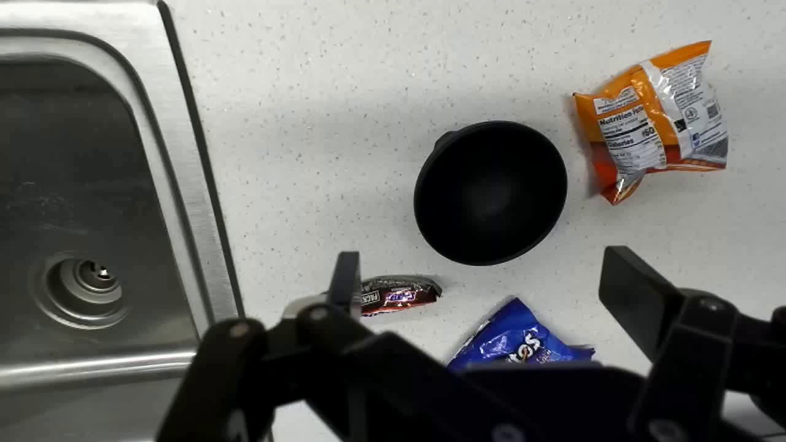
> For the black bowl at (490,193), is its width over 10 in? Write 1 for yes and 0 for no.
0
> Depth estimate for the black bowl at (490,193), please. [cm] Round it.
38
